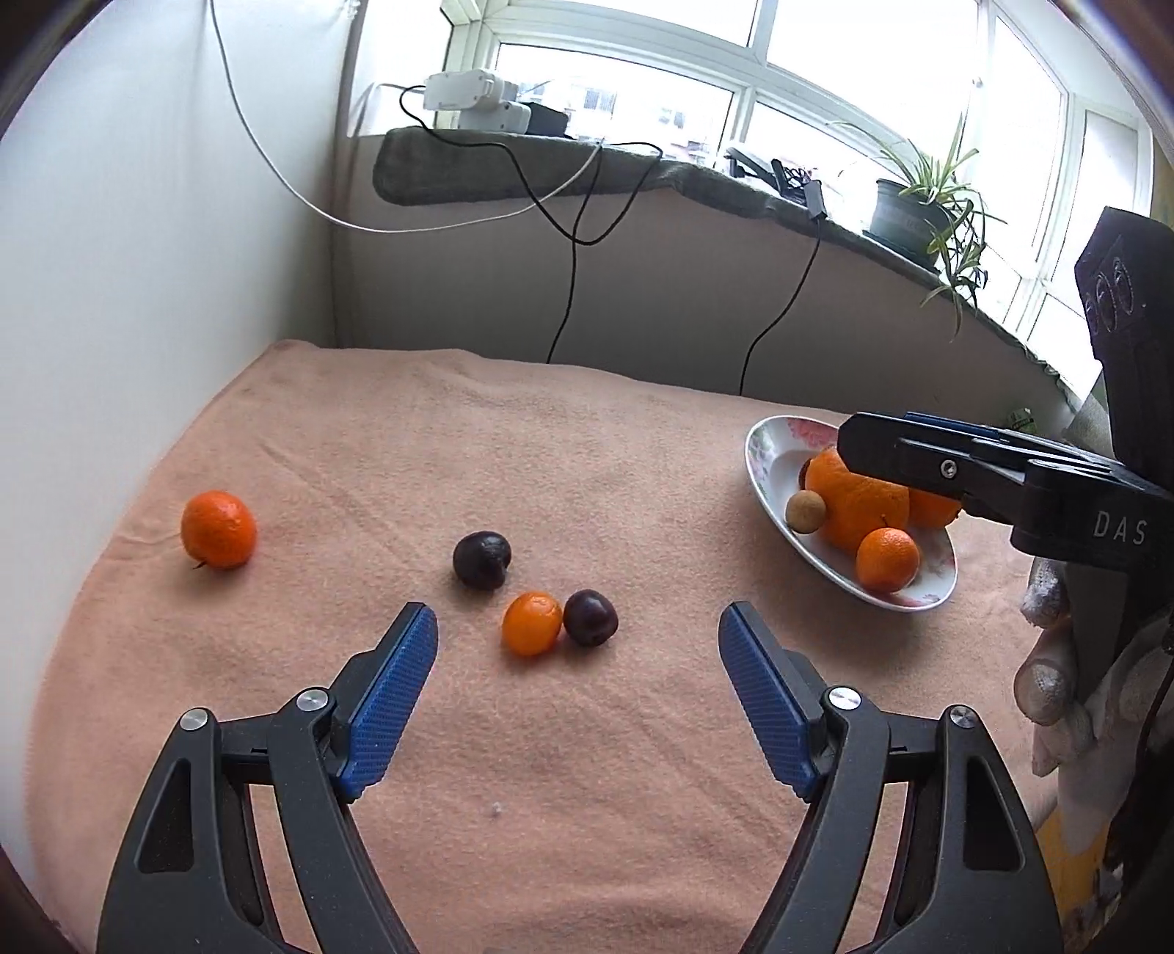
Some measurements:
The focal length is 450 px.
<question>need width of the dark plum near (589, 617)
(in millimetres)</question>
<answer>My estimate is 23mm.</answer>
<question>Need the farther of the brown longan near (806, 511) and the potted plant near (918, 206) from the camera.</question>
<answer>I'd go with the potted plant.</answer>
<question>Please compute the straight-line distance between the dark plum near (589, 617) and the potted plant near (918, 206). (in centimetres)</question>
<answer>Just about 69.8cm.</answer>
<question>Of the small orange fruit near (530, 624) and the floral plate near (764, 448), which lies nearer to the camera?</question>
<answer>The small orange fruit, it seems.</answer>
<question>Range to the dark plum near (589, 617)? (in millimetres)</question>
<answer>Somewhere near 179mm.</answer>
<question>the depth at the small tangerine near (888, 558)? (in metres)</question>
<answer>0.191m, roughly.</answer>
